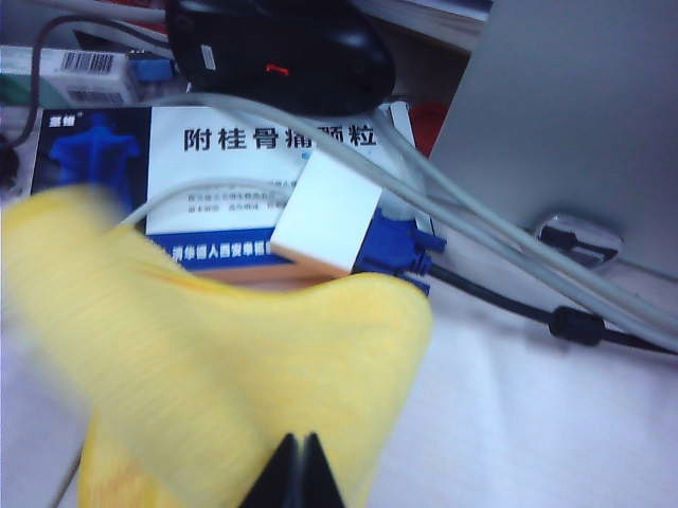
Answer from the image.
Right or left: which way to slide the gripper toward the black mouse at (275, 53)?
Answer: Aligning the TCP with the black mouse at (275, 53) requires a shift to the left.
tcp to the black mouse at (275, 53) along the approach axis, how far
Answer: The black mouse at (275, 53) lies ahead of the gripper tips, along the gripper axis, by 18.3 cm.
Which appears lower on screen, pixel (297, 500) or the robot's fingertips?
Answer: Pixel (297, 500) is lower in the frame.
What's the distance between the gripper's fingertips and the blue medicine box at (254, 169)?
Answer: The distance from the fingertips to the blue medicine box at (254, 169) is 17.1 cm.
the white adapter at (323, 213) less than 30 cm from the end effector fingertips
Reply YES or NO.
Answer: YES
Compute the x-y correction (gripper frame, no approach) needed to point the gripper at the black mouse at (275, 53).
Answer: Aligning the claw with the black mouse at (275, 53) in gripper coordinates takes 2.8 cm to the left and 4.2 cm up.
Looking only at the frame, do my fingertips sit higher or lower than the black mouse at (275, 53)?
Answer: The fingertips are lower in the frame.
